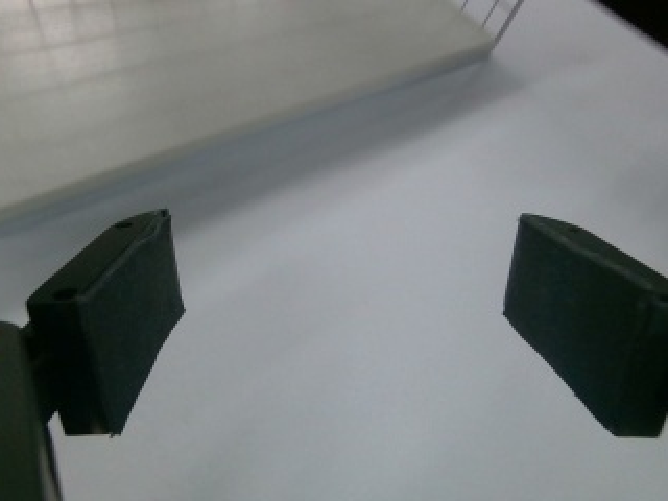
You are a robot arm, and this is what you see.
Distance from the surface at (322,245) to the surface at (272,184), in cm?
Roughly 5cm.
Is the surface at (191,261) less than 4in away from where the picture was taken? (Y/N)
N.
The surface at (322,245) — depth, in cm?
I'd estimate 25cm.
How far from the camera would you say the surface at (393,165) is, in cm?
The depth is 30cm.
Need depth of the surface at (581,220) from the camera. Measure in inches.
It's roughly 12in from the lens.
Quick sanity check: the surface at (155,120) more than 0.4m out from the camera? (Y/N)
N.
